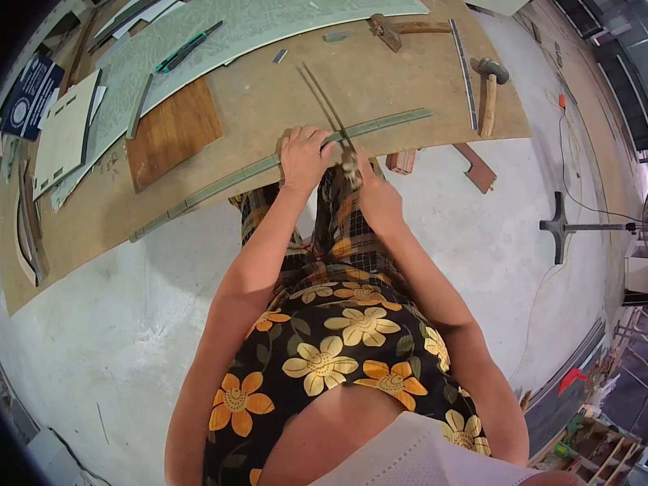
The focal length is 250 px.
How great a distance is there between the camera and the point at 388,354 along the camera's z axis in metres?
0.238

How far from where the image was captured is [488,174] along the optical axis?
1023 millimetres

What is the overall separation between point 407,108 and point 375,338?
0.452 metres

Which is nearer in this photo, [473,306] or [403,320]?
[403,320]

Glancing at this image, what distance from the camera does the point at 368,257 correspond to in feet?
1.503

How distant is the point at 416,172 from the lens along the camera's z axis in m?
1.019

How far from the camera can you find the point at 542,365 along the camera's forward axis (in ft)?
3.405

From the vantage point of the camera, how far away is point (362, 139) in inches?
17.89

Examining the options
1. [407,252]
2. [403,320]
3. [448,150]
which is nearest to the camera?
[403,320]

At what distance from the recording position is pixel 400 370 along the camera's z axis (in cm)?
21.4

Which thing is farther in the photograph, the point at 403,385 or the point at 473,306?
the point at 473,306

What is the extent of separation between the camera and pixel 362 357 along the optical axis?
0.237m

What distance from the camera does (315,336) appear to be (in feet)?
0.824

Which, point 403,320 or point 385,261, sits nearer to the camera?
point 403,320

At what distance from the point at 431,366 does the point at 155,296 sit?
1097 millimetres

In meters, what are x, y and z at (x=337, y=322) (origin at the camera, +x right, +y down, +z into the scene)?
(0.014, 0.089, 0.271)

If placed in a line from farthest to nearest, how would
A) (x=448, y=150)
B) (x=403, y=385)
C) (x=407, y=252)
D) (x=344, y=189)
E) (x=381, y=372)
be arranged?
1. (x=448, y=150)
2. (x=344, y=189)
3. (x=407, y=252)
4. (x=381, y=372)
5. (x=403, y=385)

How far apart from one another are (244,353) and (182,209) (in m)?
0.320

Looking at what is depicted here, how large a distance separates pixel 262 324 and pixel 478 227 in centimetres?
113.8

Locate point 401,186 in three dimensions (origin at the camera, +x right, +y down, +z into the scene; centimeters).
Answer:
(32.9, -24.5, 102.8)

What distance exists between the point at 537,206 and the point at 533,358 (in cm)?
96.7

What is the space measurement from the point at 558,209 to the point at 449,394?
1.622 meters

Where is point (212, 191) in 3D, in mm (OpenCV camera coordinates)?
(-207, -93, 424)
